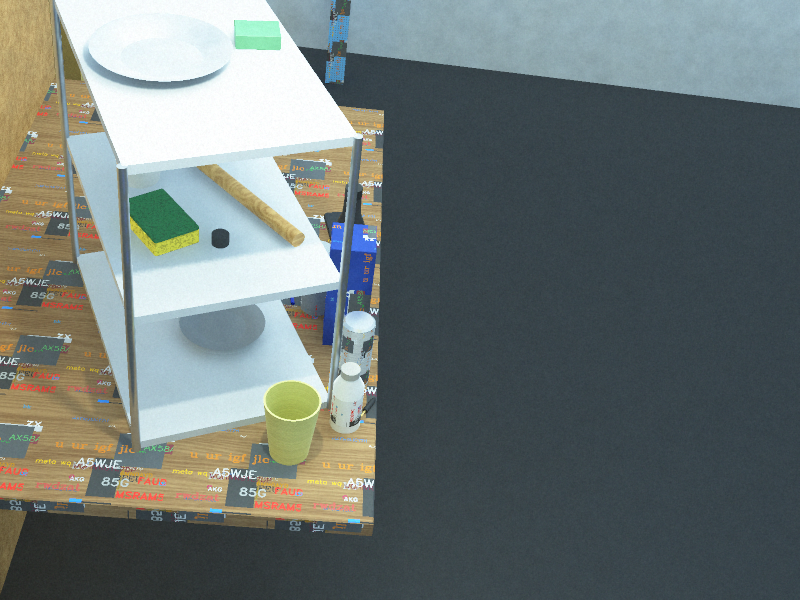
Question: What distance separates the plate @ (160, 47) from the camera, in metres?
Answer: Approximately 1.65 m

Question: Quick one: depth of the bottle @ (347, 399), in metres?
Answer: Approximately 1.77 m

Question: Farther one, the box @ (257, 35) or the point at (236, 330)?
Answer: The point at (236, 330)

Question: How far from the can @ (358, 342) is the point at (217, 424), in metres?
Answer: Approximately 0.25 m

Question: Is the camera more than 0.7 m away from the can @ (358, 342)? Reply YES or NO.
Answer: YES

Question: Which of the point at (433, 476) and the point at (166, 246) is at the front, depth-wise?
Answer: The point at (166, 246)

